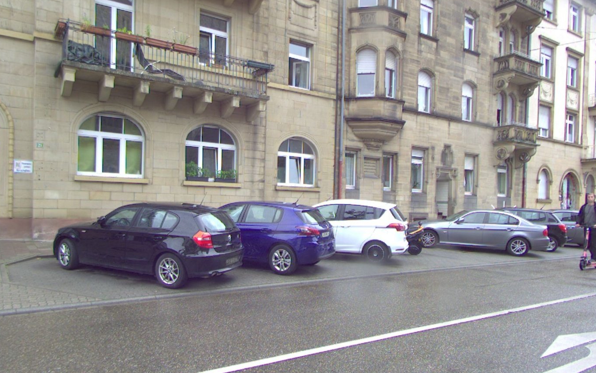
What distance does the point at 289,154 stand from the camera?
1739cm

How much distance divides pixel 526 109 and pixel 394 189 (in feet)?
42.0

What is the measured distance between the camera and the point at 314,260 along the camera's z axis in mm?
10505

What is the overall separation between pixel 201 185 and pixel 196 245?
7.23 meters

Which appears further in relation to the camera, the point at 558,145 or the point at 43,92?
the point at 558,145

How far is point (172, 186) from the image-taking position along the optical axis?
1353 cm

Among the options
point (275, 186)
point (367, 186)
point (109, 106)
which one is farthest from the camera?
point (367, 186)

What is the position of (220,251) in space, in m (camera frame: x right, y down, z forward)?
(-1.39, 1.12, 7.52)

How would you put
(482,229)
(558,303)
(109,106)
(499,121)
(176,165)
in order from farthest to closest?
(499,121) → (482,229) → (176,165) → (109,106) → (558,303)

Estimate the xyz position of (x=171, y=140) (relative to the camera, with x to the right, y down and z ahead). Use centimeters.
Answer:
(-410, -142, 1352)

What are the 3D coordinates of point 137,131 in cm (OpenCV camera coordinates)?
(-522, -172, 1353)

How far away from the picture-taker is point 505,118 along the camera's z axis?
26.9 m

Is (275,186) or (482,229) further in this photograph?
(275,186)

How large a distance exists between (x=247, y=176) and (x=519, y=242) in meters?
9.34

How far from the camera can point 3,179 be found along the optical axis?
11.0 m

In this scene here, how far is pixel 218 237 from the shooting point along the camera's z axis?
755 centimetres

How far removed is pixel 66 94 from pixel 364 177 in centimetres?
1236

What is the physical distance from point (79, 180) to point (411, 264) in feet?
30.8

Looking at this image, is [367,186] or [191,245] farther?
[367,186]

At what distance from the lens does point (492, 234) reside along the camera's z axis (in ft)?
49.3

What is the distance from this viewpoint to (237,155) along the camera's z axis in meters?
15.0

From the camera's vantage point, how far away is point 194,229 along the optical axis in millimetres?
7279

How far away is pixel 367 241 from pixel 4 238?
9.61 meters
